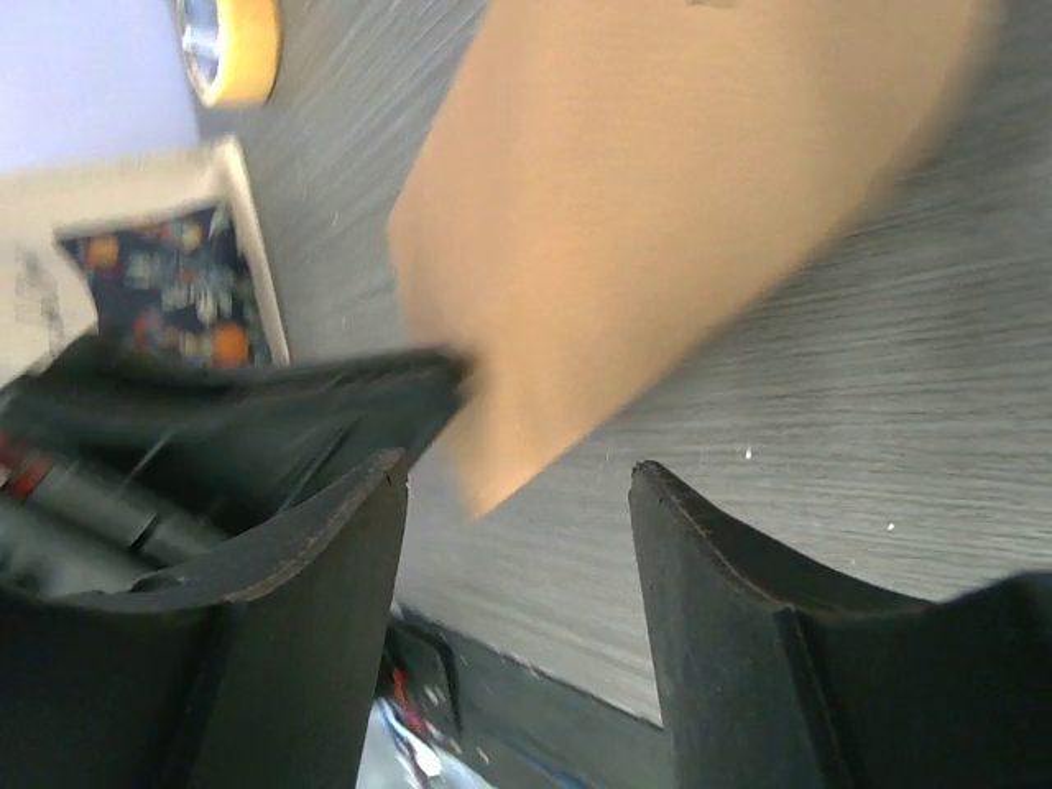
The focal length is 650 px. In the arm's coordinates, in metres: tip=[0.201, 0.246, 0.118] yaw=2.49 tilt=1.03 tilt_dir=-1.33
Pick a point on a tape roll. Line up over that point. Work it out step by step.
Tape roll: pixel (232, 36)
Spot straight below the gripper: (773, 392)
Gap right in the picture ~ -0.400 m
Gap up in the picture ~ 0.162 m
Picture right, in the arm's axes = (cos(yaw), sin(yaw)) = (cos(2.49), sin(2.49)) = (-0.795, 0.606)
Picture up, in the arm's axes = (-sin(yaw), cos(yaw)) = (-0.606, -0.795)
Move = gap right * picture right + gap up * picture up = -0.400 * (-0.795, 0.606) + 0.162 * (-0.606, -0.795) = (0.220, -0.371) m
Goal = tip + move = (0.201, 0.246) + (0.220, -0.371) = (0.421, -0.125) m
Length of the move = sqrt(0.220**2 + (-0.371)**2) = 0.431 m
Lined up before moving (within 0.02 m)? 0.431 >= 0.02, so no
